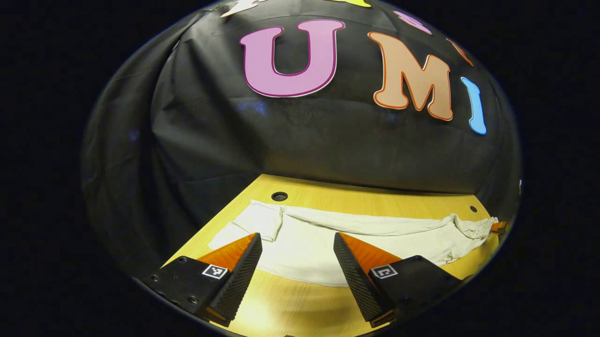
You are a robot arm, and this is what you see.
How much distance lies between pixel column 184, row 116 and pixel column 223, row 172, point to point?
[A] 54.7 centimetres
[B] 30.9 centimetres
B

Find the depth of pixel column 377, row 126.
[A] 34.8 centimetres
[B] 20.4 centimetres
A

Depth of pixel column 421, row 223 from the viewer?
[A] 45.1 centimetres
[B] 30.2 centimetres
B

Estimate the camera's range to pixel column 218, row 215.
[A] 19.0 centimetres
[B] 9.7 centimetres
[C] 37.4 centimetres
C

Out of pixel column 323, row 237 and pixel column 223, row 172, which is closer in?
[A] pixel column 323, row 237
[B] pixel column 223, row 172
A

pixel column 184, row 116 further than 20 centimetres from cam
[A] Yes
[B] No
A

